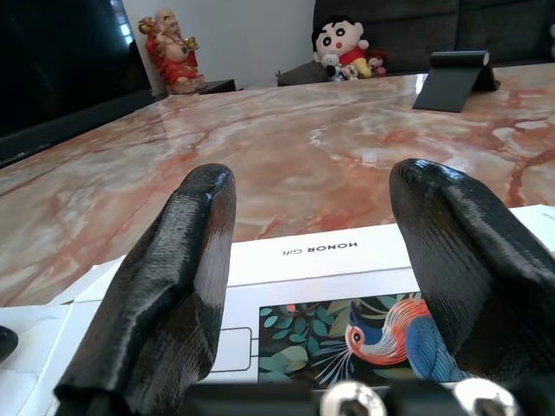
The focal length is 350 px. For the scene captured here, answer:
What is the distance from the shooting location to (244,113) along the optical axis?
605mm

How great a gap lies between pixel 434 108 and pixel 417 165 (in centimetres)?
41.5

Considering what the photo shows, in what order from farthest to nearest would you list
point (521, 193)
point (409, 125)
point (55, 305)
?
point (409, 125), point (521, 193), point (55, 305)

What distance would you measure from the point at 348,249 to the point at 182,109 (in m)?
0.58

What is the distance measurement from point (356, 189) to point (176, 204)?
25.4cm

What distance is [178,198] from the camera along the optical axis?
72mm

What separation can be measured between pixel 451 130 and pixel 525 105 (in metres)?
0.12

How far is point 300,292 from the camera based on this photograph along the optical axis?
0.19 m

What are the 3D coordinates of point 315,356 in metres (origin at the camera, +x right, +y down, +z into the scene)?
(0.017, 0.065, 0.150)

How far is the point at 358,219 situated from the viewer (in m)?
0.27

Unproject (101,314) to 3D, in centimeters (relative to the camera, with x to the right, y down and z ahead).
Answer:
(-2.8, 1.8, 5.7)

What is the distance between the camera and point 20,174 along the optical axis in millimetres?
532

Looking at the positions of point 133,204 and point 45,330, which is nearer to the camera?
point 45,330

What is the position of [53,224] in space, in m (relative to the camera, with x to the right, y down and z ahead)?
(-0.222, 0.019, 0.350)

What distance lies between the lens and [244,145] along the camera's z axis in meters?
0.46

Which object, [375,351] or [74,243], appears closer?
[375,351]

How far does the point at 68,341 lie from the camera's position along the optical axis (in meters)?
0.17

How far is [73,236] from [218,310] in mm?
301

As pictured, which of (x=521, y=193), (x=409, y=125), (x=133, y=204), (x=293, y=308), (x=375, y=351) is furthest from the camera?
(x=409, y=125)

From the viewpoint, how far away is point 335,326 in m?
0.16

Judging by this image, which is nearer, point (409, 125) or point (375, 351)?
point (375, 351)

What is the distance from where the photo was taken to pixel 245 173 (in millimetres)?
376

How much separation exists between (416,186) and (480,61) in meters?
0.45
